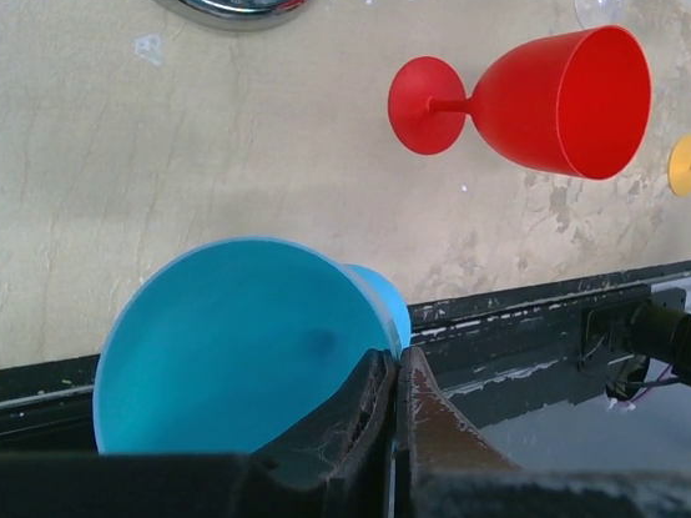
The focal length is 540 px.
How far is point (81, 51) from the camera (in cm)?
28.6
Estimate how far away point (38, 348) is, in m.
0.304
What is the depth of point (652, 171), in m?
0.617
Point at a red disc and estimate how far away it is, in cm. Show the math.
Location: (427, 81)
Opposite edges: (426, 56), (426, 154)
Size in the image = 154 - 56 = 98 px
Physical size: about 7.4 cm
Distance from the camera = focal length * physical size / size in the image = 540 * 7.4 / 98 = 40.8 cm
